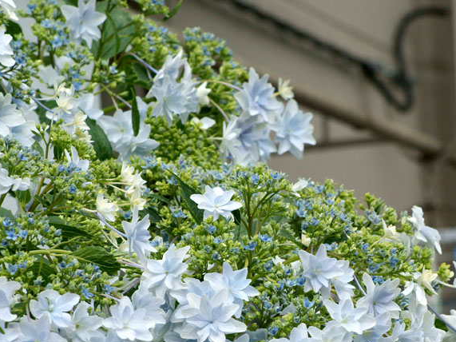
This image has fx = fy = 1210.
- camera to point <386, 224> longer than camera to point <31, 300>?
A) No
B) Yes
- B) Yes
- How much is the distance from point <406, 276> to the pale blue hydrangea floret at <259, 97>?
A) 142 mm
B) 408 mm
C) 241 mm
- C) 241 mm
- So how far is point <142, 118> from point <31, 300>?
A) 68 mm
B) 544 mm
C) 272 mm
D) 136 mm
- C) 272 mm
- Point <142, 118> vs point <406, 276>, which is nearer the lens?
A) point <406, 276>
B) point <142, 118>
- A) point <406, 276>
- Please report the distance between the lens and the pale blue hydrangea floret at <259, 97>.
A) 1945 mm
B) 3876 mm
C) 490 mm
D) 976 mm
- D) 976 mm
